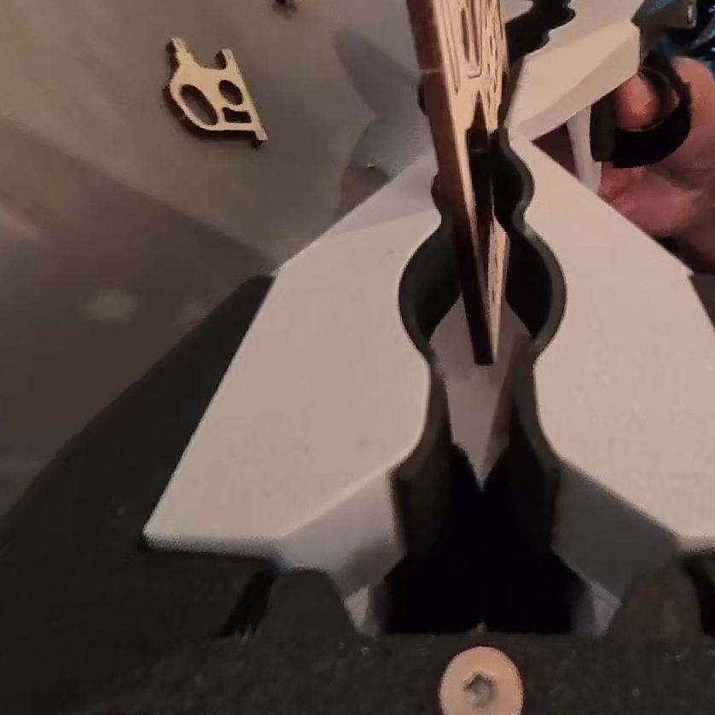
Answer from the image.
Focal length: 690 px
depth of pixel <36, 408> (cm): 15.3
nearer to lens (pixel <134, 427> / pixel <264, 2>): pixel <134, 427>
pixel <540, 375> distance from lens (cm): 7.9
pixel <434, 229> depth value (cm): 10.3
pixel <34, 38> observed depth (cm): 17.7
spatial distance pixel <34, 38> to pixel <134, 427> (cm): 13.9
